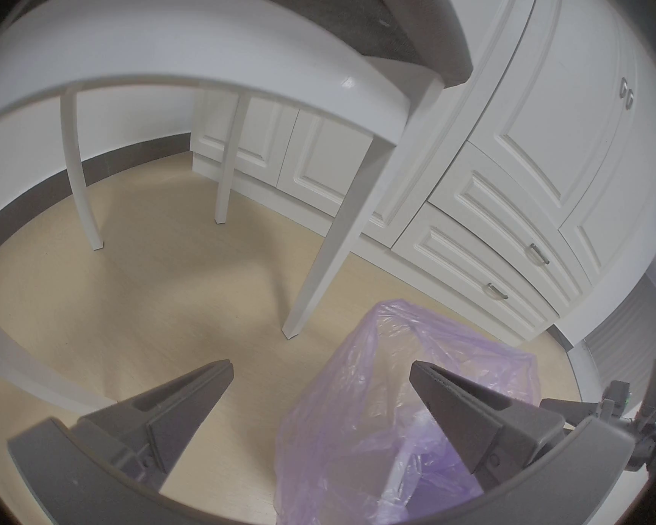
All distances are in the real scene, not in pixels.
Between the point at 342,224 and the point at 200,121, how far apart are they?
69.6cm

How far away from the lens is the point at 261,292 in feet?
1.33

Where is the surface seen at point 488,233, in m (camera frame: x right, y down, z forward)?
(0.450, -0.083, 0.458)

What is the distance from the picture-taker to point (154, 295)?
0.953 ft

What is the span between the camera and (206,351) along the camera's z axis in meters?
0.28

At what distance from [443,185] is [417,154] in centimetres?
10.2

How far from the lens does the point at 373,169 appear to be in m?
0.16

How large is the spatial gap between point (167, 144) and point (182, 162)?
0.12 metres

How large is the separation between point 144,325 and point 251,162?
52.7 cm

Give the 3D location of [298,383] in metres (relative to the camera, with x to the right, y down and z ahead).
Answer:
(-0.050, 0.209, 0.302)

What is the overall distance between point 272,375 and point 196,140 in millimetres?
775

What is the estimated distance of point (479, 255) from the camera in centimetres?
50.5

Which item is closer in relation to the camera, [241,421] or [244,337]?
[241,421]

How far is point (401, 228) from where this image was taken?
1.784ft

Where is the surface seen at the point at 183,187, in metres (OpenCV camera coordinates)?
(-0.496, -0.265, 0.554)

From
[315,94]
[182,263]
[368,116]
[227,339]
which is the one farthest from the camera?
[182,263]

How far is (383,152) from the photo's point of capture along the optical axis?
15.1cm

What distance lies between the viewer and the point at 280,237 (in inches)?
22.25

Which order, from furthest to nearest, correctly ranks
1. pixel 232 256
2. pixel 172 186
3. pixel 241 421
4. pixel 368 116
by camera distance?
1. pixel 172 186
2. pixel 232 256
3. pixel 241 421
4. pixel 368 116

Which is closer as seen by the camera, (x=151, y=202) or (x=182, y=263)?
(x=182, y=263)

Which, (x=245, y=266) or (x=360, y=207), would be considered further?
(x=245, y=266)

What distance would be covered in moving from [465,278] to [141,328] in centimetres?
83.0

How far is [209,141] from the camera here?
1.781 feet
